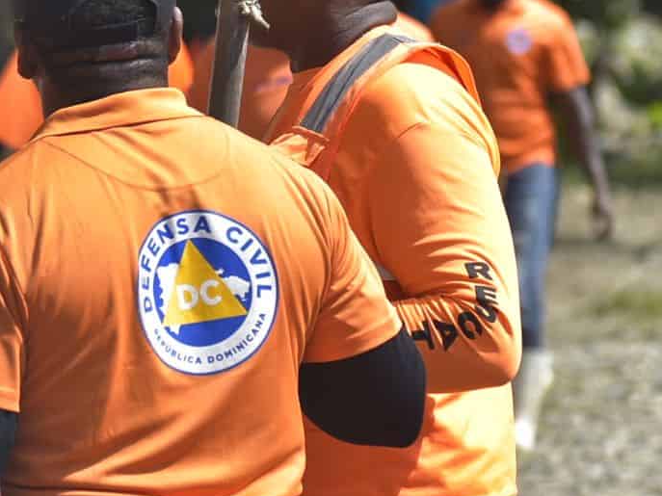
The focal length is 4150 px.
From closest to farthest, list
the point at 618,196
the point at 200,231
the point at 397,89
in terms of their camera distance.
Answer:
1. the point at 200,231
2. the point at 397,89
3. the point at 618,196

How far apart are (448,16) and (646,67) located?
15673 mm

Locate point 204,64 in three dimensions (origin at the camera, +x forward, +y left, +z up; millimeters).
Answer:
(8161, 248, 362)

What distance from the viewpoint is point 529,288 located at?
51.3ft

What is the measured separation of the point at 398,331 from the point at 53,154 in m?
0.60

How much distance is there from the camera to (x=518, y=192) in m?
16.1

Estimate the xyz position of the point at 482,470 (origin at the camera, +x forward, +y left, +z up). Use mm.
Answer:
(6274, -229, -337)

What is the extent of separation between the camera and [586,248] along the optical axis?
2647cm

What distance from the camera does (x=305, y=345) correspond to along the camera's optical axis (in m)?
5.18

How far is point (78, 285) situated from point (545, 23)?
11959 mm

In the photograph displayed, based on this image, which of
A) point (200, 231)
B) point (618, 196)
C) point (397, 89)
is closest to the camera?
point (200, 231)

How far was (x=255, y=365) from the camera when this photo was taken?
16.2 ft

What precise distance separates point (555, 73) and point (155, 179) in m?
11.6

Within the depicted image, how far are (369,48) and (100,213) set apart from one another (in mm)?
1361

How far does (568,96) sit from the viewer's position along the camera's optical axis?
1644 cm

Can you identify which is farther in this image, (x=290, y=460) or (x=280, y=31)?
(x=280, y=31)

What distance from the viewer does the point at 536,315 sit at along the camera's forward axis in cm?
1589

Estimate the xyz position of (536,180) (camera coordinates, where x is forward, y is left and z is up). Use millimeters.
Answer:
(16075, -794, 261)

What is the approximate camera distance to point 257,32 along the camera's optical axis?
650cm

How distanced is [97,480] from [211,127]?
49cm

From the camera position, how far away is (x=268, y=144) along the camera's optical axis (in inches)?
227

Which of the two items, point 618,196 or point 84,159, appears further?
point 618,196

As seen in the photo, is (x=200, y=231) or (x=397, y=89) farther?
(x=397, y=89)
